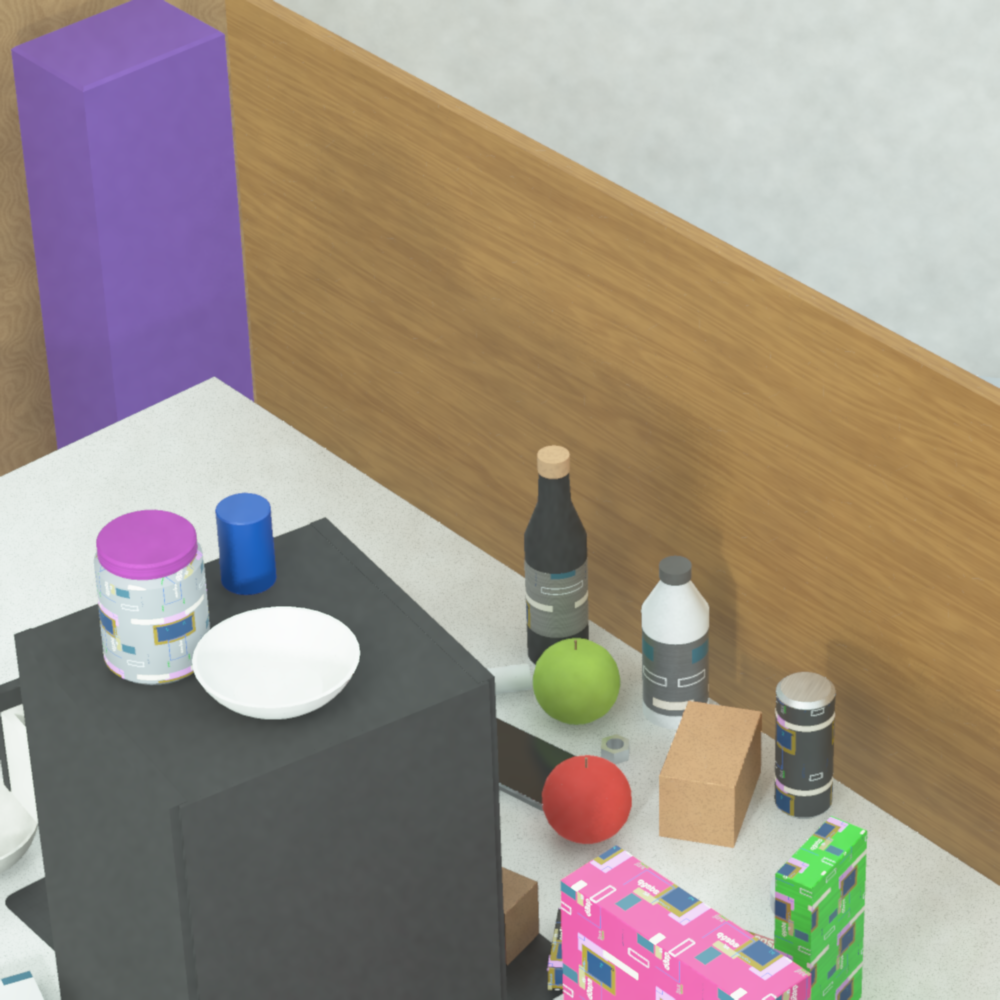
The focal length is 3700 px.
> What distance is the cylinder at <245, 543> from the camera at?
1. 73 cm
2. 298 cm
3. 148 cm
2
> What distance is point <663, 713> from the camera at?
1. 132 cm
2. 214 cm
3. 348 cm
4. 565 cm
3
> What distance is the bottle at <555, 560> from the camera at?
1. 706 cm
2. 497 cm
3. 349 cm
3
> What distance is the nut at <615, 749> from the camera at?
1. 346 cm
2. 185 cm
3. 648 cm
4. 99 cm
1
